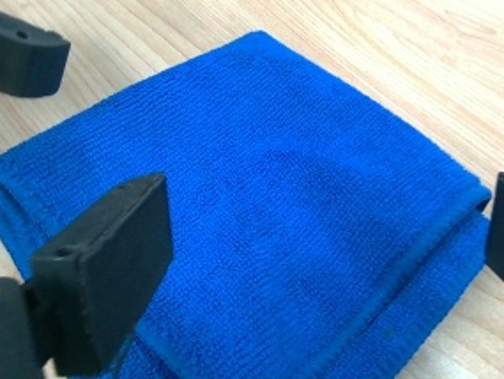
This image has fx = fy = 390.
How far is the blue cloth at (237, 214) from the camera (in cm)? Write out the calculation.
Physical size ≈ 13.0 cm
Edge pixels: (133, 342), (345, 83)
Apparent size = sqrt((345 - 133)^2 + (342 - 83)^2) = 335 px
Depth = focal length * physical size / apparent size = 390 * 13.0 / 335 = 15.1 cm
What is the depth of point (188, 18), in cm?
25.1
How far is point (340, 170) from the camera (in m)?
0.152
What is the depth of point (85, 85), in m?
0.213
